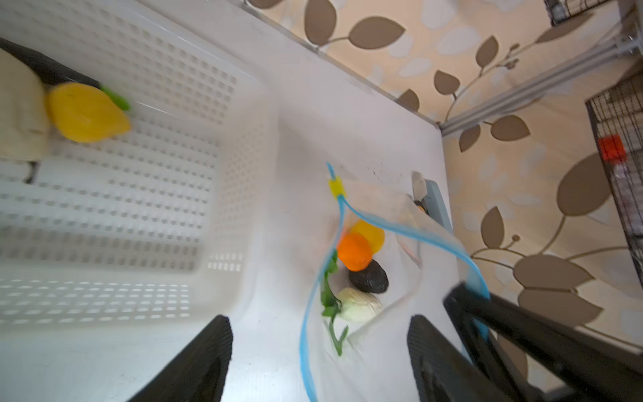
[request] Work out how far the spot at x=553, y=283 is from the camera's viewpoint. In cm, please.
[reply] 52.1cm
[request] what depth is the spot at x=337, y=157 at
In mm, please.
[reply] 455mm
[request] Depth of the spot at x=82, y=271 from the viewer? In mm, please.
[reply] 224mm
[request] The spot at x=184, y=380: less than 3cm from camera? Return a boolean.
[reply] False
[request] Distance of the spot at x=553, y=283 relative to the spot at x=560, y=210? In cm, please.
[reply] 16.0cm
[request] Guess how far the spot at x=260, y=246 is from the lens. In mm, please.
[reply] 226mm
